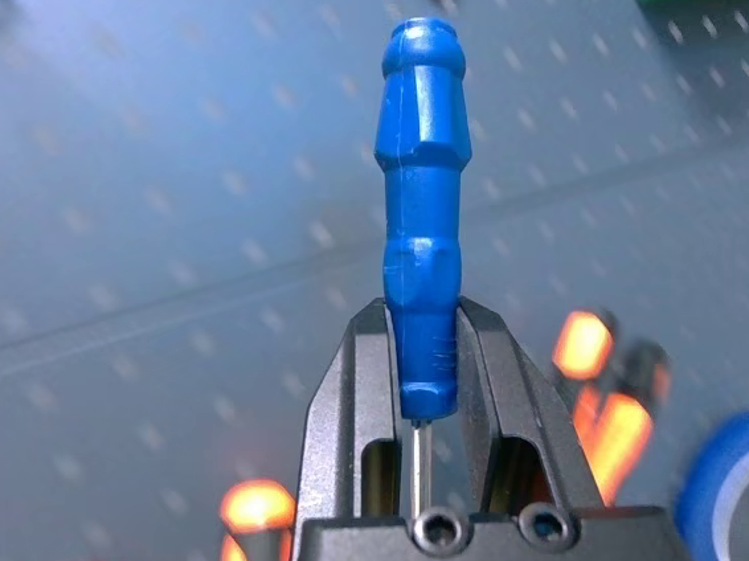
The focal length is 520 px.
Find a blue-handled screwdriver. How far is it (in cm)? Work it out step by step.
Location: (422, 220)
Edges: (384, 267), (461, 267)
Span in pixels = 461 − 384 = 77 px
True span ≈ 1.8 cm
Distance = focal length × true span ÷ span in pixels = 520 × 1.8 ÷ 77 = 12.2 cm
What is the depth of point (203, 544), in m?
0.171
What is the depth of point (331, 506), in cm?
7.4
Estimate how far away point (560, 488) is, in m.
0.078
